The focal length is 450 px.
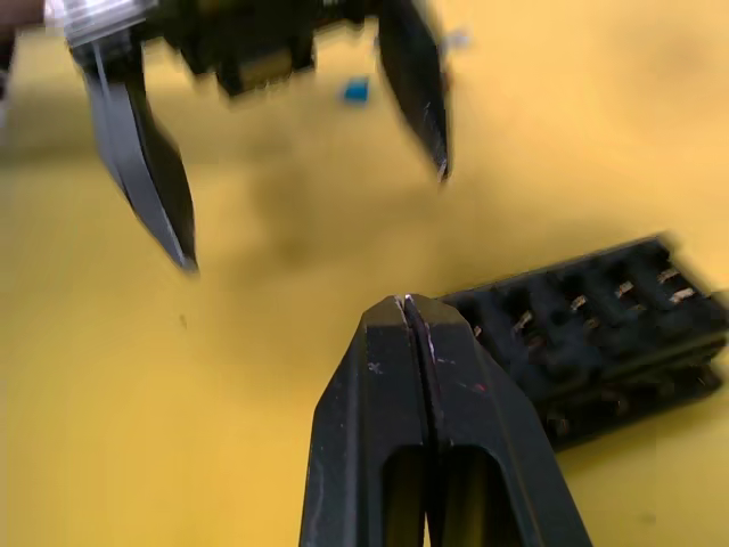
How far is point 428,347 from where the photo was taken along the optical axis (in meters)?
0.071

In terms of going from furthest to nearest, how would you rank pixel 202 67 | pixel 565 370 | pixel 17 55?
pixel 17 55
pixel 202 67
pixel 565 370

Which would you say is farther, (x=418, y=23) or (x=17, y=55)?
(x=17, y=55)

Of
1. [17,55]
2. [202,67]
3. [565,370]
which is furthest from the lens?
[17,55]

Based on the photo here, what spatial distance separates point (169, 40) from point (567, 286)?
0.144 meters

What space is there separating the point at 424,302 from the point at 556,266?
6.6cm

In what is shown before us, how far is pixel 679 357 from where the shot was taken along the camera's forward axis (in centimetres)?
12.3

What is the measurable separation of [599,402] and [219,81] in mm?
162

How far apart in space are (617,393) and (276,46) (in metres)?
0.153

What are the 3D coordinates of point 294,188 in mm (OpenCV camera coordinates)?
(-32, -36, 197)

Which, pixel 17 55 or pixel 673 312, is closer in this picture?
pixel 673 312

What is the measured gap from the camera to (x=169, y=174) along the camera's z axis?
0.135 metres

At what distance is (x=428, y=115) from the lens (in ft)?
0.442

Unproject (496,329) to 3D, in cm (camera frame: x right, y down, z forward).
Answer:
(3.7, 1.7, 12.6)

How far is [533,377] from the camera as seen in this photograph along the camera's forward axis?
11.7cm

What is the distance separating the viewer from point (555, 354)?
119mm

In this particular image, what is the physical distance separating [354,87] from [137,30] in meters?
0.131

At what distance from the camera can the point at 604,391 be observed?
0.398 ft

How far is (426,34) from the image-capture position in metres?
0.140

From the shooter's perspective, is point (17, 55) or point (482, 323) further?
point (17, 55)

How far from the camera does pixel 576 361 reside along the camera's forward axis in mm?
117

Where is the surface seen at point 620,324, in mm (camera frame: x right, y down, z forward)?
(71, 15, 124)
